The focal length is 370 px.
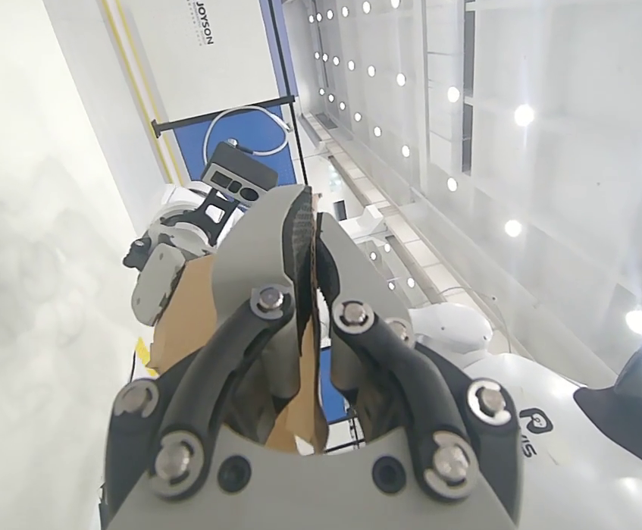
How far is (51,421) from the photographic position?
385mm

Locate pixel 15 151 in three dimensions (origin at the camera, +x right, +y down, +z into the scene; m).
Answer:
(-0.349, -0.127, 0.382)

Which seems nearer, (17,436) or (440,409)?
(440,409)

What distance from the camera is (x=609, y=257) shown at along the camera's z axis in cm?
362.6

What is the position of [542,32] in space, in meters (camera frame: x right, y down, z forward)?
(2.299, -2.383, 3.396)

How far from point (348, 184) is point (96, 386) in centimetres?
695.6

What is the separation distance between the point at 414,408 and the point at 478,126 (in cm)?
537.2

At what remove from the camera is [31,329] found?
1.231ft

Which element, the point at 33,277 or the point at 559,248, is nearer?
the point at 33,277

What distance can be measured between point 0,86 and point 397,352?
1.713ft

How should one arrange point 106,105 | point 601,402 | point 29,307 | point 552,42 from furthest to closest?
point 552,42, point 106,105, point 601,402, point 29,307

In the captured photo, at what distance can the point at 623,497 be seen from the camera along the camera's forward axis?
14.90 inches

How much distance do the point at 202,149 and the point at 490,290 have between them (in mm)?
4413

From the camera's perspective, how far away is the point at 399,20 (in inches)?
208.86

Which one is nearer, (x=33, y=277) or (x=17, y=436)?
(x=17, y=436)

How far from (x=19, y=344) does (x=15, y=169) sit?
0.628ft

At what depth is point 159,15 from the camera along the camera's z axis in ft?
7.648

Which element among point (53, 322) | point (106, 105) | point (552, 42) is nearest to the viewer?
point (53, 322)

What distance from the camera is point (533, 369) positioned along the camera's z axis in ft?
1.701

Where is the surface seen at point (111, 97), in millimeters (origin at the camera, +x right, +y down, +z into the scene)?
(-1365, -1080, 2193)

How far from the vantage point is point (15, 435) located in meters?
0.330

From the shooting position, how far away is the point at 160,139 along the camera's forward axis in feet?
9.685

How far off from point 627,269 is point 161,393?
458.5cm
